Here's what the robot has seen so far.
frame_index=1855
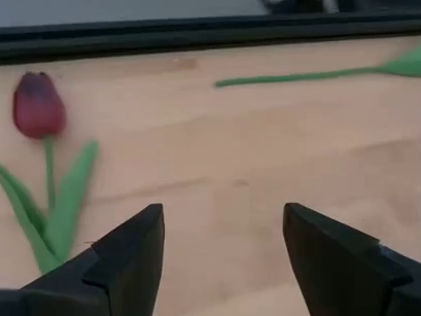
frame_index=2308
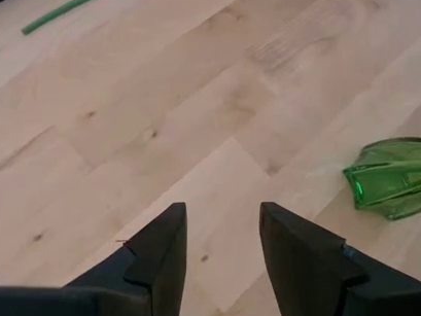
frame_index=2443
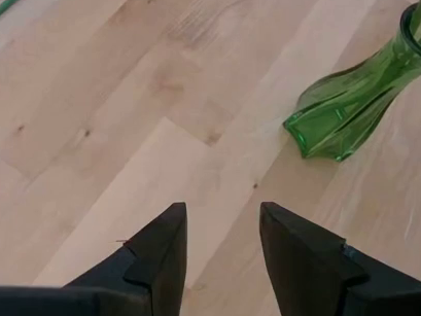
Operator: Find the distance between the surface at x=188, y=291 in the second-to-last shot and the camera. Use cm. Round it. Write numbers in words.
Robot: Twenty-four centimetres
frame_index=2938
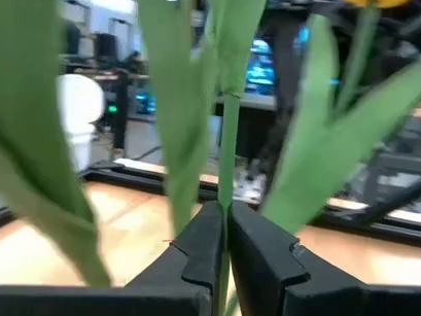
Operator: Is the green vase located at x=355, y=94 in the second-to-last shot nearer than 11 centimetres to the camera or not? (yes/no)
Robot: No
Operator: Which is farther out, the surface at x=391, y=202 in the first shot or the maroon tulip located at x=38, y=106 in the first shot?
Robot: The surface at x=391, y=202 in the first shot
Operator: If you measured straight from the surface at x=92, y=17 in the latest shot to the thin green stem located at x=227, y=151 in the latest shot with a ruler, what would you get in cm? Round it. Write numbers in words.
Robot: Four hundred sixty centimetres
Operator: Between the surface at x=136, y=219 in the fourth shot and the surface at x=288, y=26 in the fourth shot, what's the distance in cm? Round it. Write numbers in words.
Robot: Forty-four centimetres
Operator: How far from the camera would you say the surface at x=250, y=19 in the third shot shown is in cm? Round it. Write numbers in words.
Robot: Thirty-two centimetres
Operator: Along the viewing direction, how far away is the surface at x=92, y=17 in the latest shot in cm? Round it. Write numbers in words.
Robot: Four hundred ten centimetres
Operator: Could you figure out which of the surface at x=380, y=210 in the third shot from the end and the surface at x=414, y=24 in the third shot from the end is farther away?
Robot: The surface at x=414, y=24 in the third shot from the end
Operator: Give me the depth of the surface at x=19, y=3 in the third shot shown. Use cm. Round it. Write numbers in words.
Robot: Twenty-nine centimetres
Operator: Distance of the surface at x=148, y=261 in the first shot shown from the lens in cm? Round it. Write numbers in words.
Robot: Eight centimetres
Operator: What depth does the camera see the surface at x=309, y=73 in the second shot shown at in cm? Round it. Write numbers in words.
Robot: Thirty-one centimetres
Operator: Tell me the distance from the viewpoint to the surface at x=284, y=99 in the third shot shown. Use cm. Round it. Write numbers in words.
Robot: Thirty centimetres
